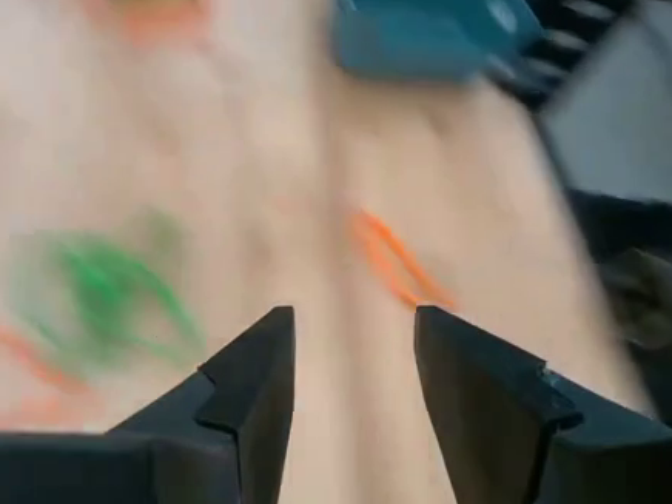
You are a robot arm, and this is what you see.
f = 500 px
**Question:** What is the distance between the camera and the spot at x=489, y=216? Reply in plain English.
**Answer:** Its depth is about 14.0in.

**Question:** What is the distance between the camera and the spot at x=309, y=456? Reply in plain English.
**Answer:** Its depth is about 9.4in.

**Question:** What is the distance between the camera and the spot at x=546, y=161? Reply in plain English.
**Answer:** Its depth is about 15.9in.

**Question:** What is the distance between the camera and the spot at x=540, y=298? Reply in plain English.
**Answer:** Its depth is about 12.9in.

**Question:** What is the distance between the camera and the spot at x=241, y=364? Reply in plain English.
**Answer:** Its depth is about 3.0in.

